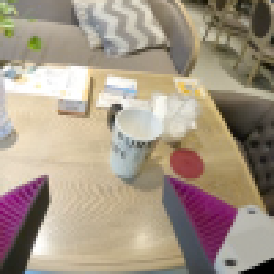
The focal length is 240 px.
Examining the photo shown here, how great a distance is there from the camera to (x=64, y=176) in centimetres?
47.5

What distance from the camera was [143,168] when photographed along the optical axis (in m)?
0.54

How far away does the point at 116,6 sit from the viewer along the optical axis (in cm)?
127.1

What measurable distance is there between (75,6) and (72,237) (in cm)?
140.6

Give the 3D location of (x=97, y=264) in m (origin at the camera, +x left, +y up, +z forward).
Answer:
(0.060, -0.226, 0.370)

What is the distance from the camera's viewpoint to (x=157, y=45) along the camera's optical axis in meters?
1.38

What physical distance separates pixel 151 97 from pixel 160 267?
49.2 centimetres

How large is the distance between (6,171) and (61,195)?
0.419 feet

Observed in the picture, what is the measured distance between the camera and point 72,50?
49.03 inches

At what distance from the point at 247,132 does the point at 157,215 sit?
77.6 centimetres

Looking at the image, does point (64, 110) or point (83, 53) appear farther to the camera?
point (83, 53)

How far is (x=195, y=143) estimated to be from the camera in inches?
24.74

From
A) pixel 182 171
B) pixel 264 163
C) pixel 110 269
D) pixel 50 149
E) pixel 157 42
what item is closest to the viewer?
pixel 110 269

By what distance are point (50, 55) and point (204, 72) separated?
6.054 feet

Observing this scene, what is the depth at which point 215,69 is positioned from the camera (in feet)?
8.64

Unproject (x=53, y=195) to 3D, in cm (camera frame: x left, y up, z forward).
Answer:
(15.8, -12.1, 44.1)

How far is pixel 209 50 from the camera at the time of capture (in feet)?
9.85

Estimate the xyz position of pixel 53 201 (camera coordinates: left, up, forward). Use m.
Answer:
(0.155, -0.130, 0.433)

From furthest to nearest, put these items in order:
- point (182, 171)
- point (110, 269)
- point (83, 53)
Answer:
1. point (83, 53)
2. point (182, 171)
3. point (110, 269)

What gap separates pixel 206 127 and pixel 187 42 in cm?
76.7

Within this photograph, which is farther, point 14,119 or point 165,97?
point 165,97

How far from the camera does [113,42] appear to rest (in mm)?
1277

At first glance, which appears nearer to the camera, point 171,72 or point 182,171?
point 182,171
